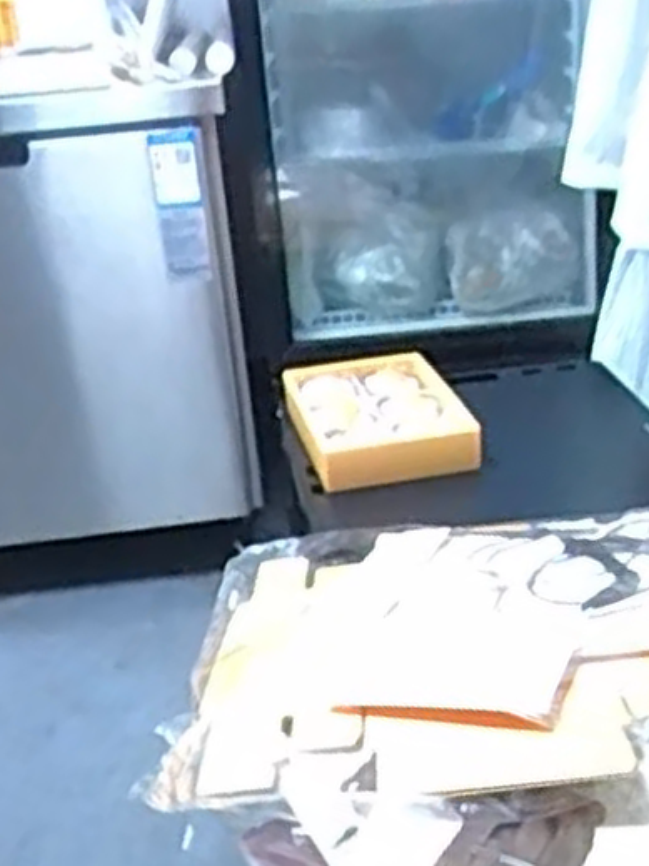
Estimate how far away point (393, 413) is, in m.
1.431
